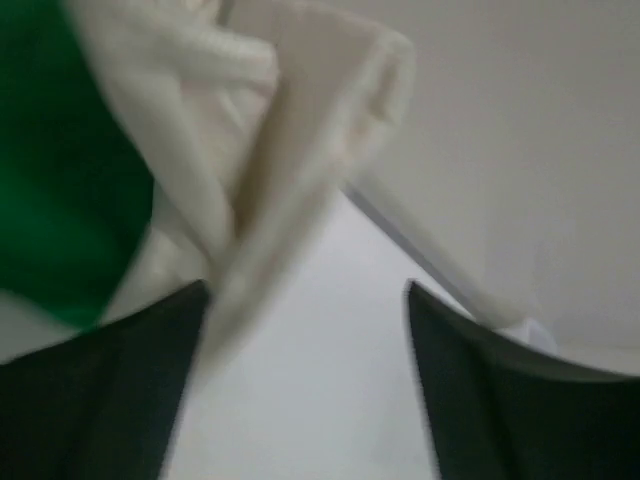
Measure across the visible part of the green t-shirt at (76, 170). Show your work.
Actual size ≈ 17.6 cm
Endpoints: (76, 42), (76, 325)
Apparent size = 325 − 42 = 283 px
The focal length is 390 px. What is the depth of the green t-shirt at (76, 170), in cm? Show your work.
Distance = focal length × actual size / apparent size = 390 × 17.6 / 283 = 24.3 cm
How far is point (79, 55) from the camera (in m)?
0.244
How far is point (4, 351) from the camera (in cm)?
21.6
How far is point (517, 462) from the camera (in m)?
0.070
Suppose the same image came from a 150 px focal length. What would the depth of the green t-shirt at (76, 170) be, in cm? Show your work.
Distance = focal length × actual size / apparent size = 150 × 17.6 / 283 = 9.3 cm
